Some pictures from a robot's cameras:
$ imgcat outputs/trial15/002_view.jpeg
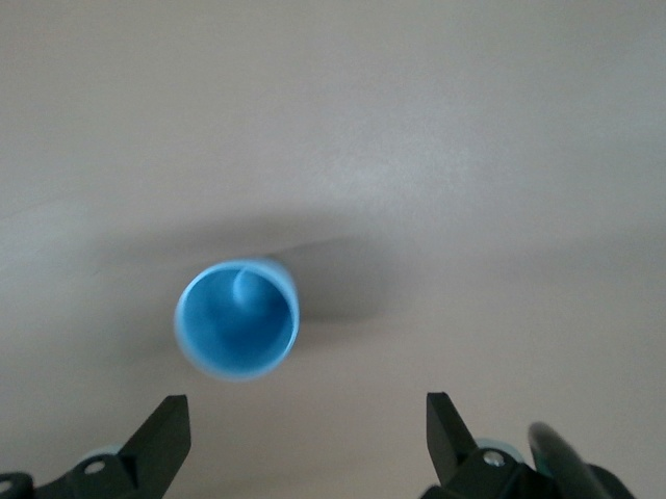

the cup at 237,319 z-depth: 0.328 meters
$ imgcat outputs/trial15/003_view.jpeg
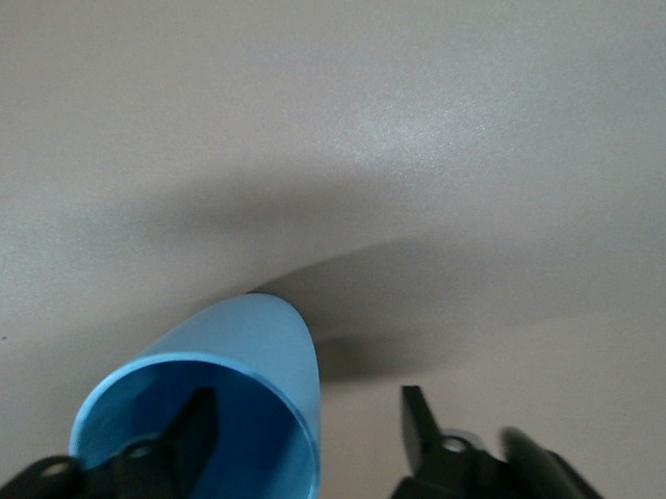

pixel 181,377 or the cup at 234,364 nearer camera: the cup at 234,364
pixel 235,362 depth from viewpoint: 0.125 meters
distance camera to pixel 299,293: 0.227 meters
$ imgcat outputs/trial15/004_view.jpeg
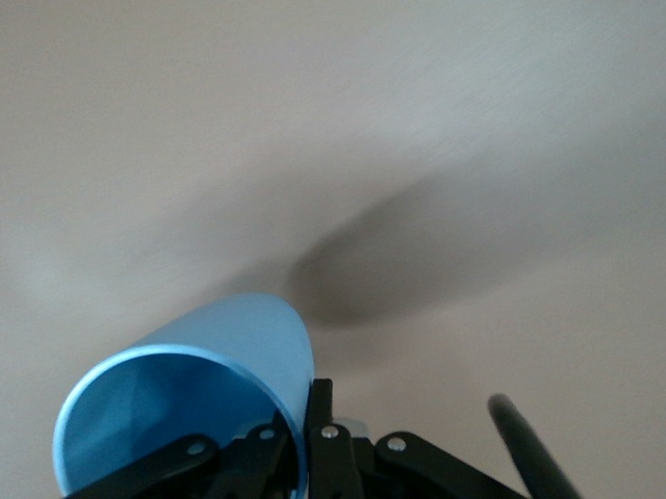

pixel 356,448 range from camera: 0.116 meters
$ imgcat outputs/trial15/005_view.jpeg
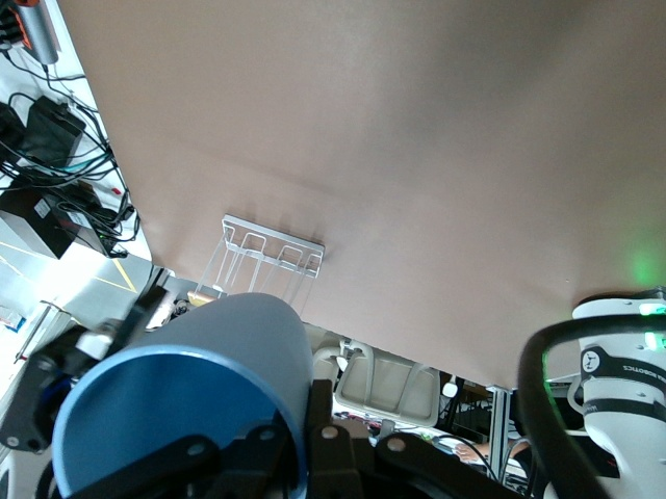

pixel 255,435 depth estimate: 0.117 meters
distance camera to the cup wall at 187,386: 0.186 meters
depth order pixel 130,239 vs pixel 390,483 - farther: pixel 130,239
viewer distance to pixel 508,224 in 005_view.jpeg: 0.596 meters
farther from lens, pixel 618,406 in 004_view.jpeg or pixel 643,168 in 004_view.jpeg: pixel 618,406 in 004_view.jpeg
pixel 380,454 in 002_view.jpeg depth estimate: 0.356 meters
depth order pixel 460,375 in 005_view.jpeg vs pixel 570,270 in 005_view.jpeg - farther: pixel 460,375 in 005_view.jpeg
